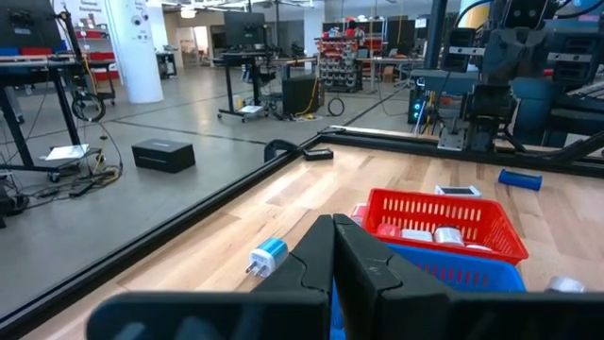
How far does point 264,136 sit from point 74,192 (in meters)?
1.937

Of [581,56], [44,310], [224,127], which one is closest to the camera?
[44,310]

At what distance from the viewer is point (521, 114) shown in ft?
2.833

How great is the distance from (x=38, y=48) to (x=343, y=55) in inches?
149.25

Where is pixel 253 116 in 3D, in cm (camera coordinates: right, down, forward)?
(-75.6, -82.7, 450.3)

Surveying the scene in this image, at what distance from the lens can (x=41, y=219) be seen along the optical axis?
2.093 metres

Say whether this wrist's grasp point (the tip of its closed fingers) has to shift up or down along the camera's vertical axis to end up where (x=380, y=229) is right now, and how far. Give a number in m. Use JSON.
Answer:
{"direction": "down", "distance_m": 0.049}

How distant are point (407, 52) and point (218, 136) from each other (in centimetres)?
323.0

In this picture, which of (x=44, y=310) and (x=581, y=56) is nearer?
(x=44, y=310)

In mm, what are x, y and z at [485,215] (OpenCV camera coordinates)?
(220, 52, 370)

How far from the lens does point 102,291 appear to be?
1.050 ft

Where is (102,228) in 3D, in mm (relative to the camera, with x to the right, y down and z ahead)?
(-1316, 359, 1971)

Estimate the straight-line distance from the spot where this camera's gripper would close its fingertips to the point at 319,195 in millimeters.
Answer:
410

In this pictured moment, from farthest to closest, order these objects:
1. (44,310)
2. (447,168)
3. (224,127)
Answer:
1. (224,127)
2. (447,168)
3. (44,310)

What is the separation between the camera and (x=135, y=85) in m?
5.064

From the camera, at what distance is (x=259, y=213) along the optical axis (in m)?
0.466

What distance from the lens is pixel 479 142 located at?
632 mm

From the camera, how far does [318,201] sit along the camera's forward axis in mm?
498

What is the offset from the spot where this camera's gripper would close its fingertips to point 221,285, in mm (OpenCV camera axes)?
(-99, 102, 217)

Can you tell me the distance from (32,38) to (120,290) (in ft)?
10.068

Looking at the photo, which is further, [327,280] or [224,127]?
[224,127]

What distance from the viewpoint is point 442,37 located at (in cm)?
105.1

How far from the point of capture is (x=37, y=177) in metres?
2.790

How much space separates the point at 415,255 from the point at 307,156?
1.352ft

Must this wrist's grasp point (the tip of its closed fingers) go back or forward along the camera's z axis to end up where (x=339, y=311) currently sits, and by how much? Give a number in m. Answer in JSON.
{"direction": "forward", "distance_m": 0.153}

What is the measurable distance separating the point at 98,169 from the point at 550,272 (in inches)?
133.28

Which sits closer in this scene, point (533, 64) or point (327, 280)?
point (327, 280)
